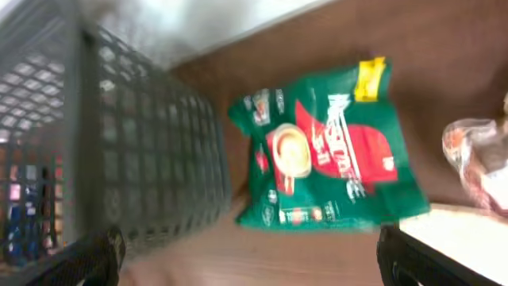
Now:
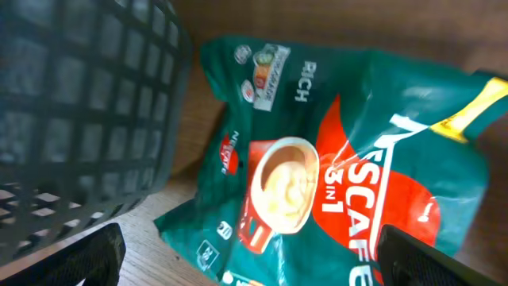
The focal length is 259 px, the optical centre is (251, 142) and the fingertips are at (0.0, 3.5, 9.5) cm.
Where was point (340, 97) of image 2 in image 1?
[298, 98]
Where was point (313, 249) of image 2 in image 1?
[321, 182]
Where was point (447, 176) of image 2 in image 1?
[378, 118]
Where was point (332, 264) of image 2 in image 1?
[334, 187]
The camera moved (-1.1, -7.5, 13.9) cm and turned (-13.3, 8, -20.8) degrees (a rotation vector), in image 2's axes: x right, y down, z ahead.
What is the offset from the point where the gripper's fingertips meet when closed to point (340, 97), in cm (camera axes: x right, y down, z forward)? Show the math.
Same point in image 1: (298, 98)
Lens distortion: small
Without the rotation = (298, 98) rotated by (13.3, -8, 20.8) degrees = (288, 50)
Disparity in x = 288 - 340 = -52 px
Pixels from centre = 288 - 251 = 37 px
Depth = (focal length · move right - pixels from centre · move ahead) / disparity = (259 · (-1.1) - 37 · 13.9) / (-52) = (-284.9 - 514.3) / (-52) = -799.2 / (-52) = 15.4 cm
Right of the camera = (x - centre x) · depth / focal length = (340 - 251) · 15.4 / 259 = 5.3 cm
Down from the camera = (y - centre y) · depth / focal length = (97 - 142) · 15.4 / 259 = -2.7 cm
From the fingertips = (right, down, depth) - fingertips = (5.3, -2.7, 15.4) - (0.0, 3.5, 9.5) = (5.3, -6.2, 5.9) cm
Would the fingertips close on that exact spot? no
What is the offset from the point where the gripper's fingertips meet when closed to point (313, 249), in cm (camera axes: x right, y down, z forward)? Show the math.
Same point in image 1: (321, 182)
Lens distortion: small
Without the rotation = (321, 182) rotated by (13.3, -8, 20.8) degrees = (276, 137)
Disparity in y = 137 - 249 = -112 px
Pixels from centre = 137 - 142 = -5 px
Depth = (focal length · move down - pixels from centre · move ahead) / disparity = (259 · (-7.5) - (-5) · 13.9) / (-112) = (-1942.5 - (-69.5)) / (-112) = -1873 / (-112) = 16.7 cm
Right of the camera = (x - centre x) · depth / focal length = (313 - 251) · 16.7 / 259 = 4.0 cm
Down from the camera = (y - centre y) · depth / focal length = (249 - 142) · 16.7 / 259 = 6.9 cm
From the fingertips = (right, down, depth) - fingertips = (4.0, 6.9, 16.7) - (0.0, 3.5, 9.5) = (4.0, 3.4, 7.2) cm
Would the fingertips close on that exact spot? no
